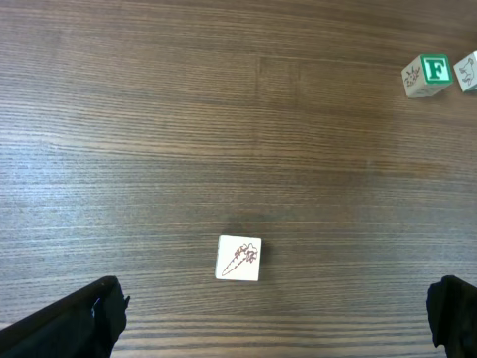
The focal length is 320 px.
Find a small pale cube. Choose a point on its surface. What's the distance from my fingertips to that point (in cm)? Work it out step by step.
Where the fingertips would meet: at (278, 294), depth ≈ 9.5 cm
Small pale cube: at (238, 248), depth ≈ 22.4 cm
Ahead = object depth - fingertip depth = 22.4 - 9.5 = 12.9 cm
Right of the fingertips ≈ -2.9 cm
Down from the fingertips ≈ 1.4 cm
Straight-line distance = √(ahead² + right² + down²) = √(12.9² + (-2.9)² + 1.4²) = 13.3 cm
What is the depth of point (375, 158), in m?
0.295
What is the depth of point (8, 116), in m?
0.236
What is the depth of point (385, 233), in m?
0.283
